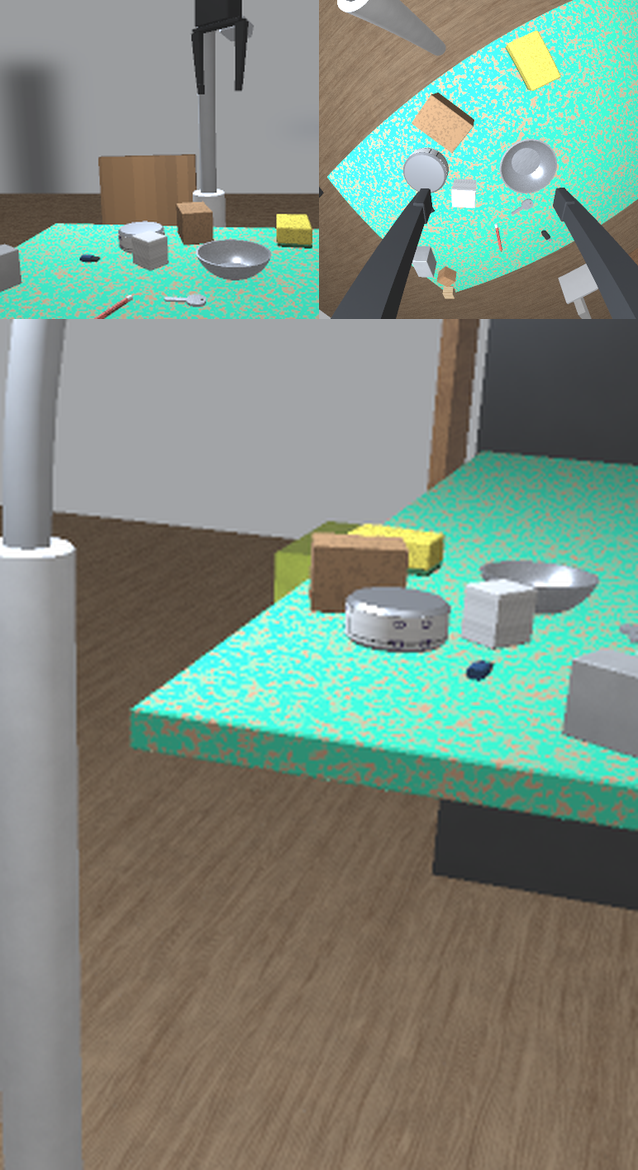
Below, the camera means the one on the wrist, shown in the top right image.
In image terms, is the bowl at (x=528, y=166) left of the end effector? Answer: No
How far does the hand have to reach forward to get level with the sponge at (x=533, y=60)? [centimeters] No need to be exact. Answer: About 24 centimeters
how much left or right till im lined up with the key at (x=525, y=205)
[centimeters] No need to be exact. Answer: Right 9 centimeters
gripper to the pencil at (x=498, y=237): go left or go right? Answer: Right
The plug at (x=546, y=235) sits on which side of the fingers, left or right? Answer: Right
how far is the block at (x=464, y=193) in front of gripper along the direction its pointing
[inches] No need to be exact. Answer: About 9 inches
